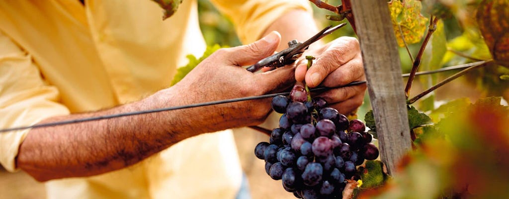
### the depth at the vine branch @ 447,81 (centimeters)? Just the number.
56.9

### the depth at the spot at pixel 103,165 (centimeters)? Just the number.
88.3

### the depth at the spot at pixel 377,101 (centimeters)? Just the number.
48.8

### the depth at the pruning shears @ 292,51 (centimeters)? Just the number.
62.9

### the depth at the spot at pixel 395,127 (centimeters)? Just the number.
49.1

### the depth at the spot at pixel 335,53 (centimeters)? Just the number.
70.7

